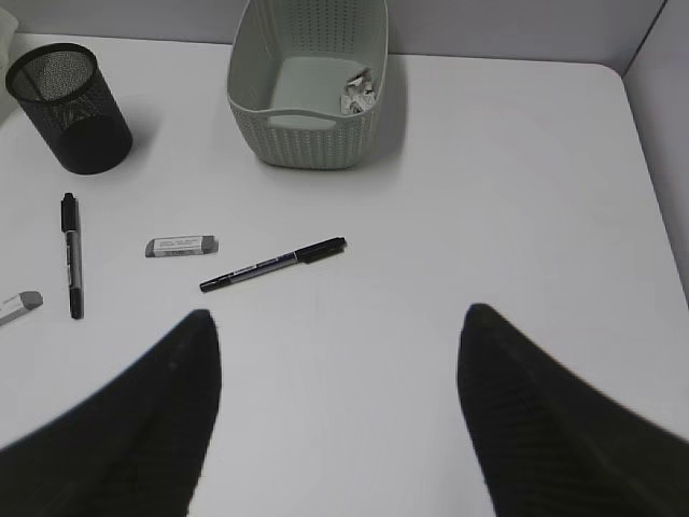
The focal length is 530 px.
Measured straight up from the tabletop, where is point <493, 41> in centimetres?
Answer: 2.1
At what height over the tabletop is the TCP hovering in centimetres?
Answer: 31.0
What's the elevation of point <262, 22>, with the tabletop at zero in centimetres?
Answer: 5.7
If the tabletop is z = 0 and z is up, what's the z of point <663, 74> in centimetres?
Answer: 4.3
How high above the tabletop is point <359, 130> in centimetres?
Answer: 6.5
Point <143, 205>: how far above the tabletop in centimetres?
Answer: 0.0
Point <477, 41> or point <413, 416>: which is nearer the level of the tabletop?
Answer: point <413, 416>
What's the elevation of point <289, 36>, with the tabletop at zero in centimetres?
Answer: 2.6
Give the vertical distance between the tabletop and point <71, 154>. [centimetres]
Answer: 2.9
